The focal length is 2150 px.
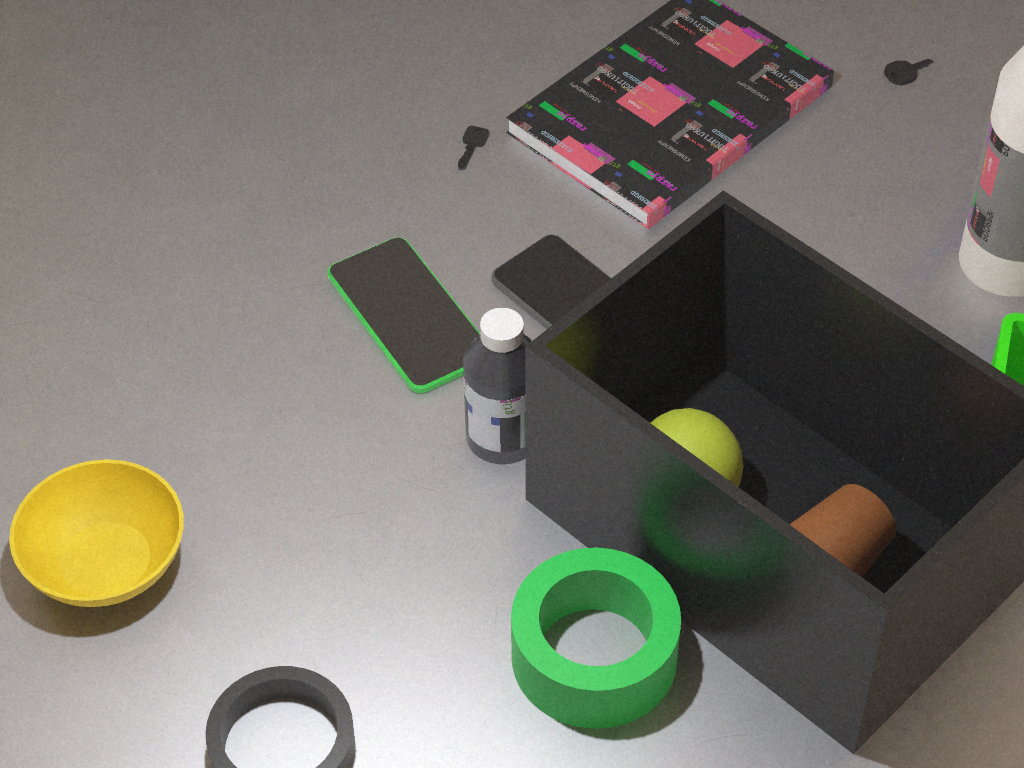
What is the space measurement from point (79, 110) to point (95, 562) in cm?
47.0

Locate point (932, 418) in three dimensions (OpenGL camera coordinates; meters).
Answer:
(0.288, -0.024, -1.472)

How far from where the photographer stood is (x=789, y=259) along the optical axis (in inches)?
58.47

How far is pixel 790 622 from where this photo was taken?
4.516 ft

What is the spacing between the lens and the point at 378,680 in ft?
4.77

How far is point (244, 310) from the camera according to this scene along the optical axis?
1667 millimetres

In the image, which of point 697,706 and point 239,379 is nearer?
point 697,706

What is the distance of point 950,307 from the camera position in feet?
5.47

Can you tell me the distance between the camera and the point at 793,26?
1874 millimetres

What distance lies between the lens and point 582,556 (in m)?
1.46

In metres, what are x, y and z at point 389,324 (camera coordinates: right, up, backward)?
(-0.094, 0.046, -1.646)

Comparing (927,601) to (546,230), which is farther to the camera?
(546,230)

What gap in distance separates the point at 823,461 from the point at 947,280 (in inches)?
8.40

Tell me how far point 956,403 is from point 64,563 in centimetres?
62.7

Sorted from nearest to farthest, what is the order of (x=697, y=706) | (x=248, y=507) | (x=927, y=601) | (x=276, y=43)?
(x=927, y=601)
(x=697, y=706)
(x=248, y=507)
(x=276, y=43)

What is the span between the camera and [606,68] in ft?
5.95

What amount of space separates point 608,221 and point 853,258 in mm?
197
